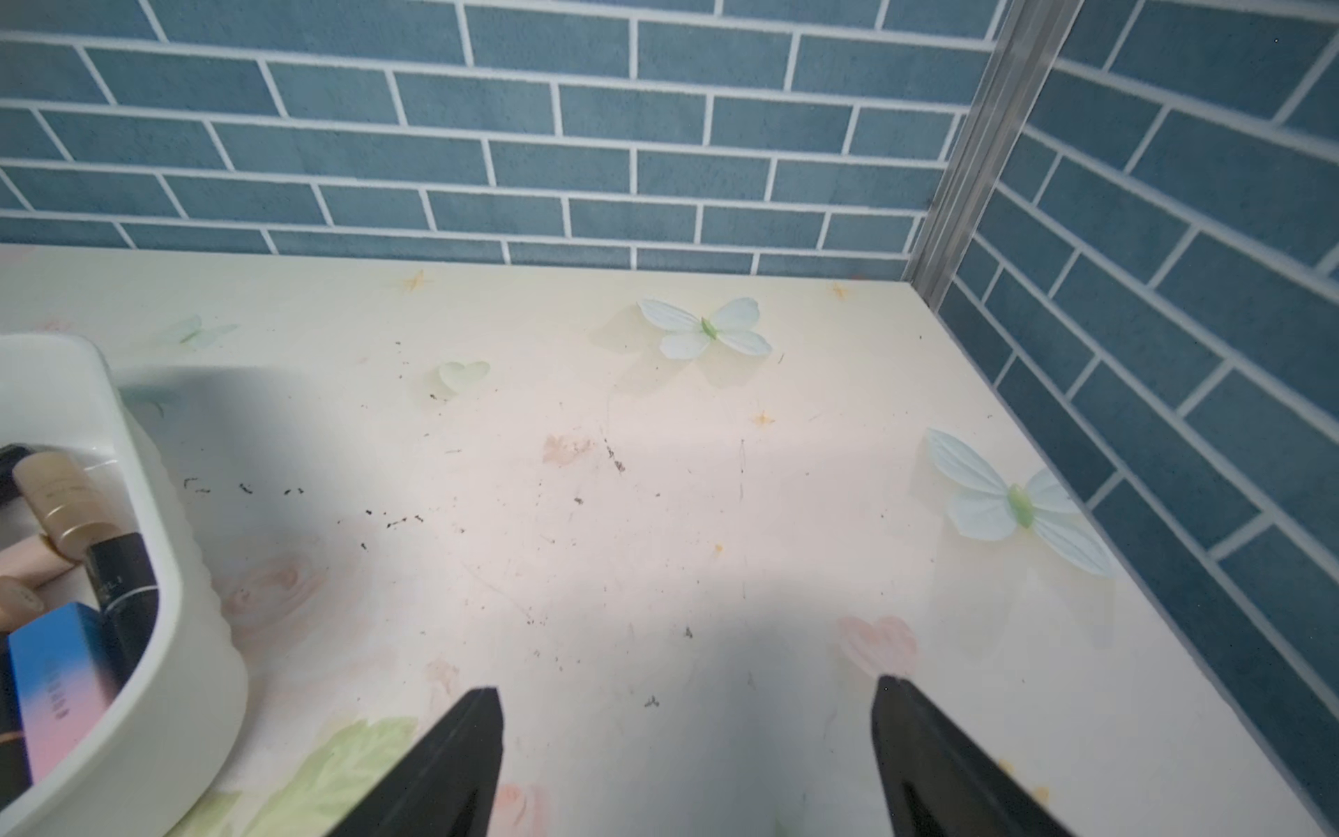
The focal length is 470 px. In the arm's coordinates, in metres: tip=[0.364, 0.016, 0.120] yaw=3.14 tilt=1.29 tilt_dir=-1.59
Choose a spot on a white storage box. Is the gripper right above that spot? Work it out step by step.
White storage box: at (146, 762)
Going straight down, the gripper lands at: (658, 827)
Offset right in the picture ≈ -0.155 m
Offset up in the picture ≈ 0.004 m
Picture right, in the arm's axes = (cos(yaw), sin(yaw)) = (cos(3.14), sin(3.14)) = (-1.000, 0.002)
Picture up, in the arm's axes = (-sin(yaw), cos(yaw)) = (-0.002, -1.000)
Move = offset right × picture right + offset up × picture up = -0.155 × (-1.000, 0.002) + 0.004 × (-0.002, -1.000) = (0.155, -0.004) m
Target = tip + move = (0.364, 0.016) + (0.155, -0.004) = (0.519, 0.012) m
Distance to move = √(0.155² + (-0.004)²) = 0.155 m
Lined up (within 0.02 m)? 0.155 ≥ 0.02, so no
